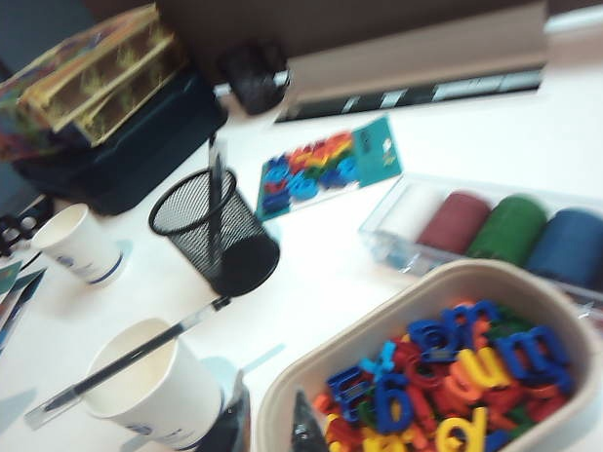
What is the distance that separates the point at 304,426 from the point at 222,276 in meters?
0.346

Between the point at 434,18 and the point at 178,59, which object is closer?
the point at 434,18

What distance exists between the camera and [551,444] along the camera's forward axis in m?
0.235

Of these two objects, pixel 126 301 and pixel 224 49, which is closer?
pixel 126 301

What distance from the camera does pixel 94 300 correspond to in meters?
0.540

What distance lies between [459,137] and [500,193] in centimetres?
15.0

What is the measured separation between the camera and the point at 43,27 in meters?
2.773

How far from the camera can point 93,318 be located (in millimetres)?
512

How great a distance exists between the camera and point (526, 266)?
282 mm

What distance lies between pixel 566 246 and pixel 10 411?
52.2 cm

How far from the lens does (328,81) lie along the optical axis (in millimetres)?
687

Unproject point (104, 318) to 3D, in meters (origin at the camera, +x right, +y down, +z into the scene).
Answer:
(-0.219, 0.103, 0.502)

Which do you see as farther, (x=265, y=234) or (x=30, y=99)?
(x=30, y=99)

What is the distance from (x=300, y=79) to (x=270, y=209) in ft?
0.979

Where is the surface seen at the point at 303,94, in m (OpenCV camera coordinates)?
(0.004, -0.213, 0.721)

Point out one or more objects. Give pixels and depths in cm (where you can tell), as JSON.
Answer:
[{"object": "black mesh cup", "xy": [212, 231]}, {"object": "teal letter card", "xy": [329, 163], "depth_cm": 51.3}]

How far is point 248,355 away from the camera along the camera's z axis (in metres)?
0.373

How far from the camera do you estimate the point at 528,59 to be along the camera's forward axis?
0.517m
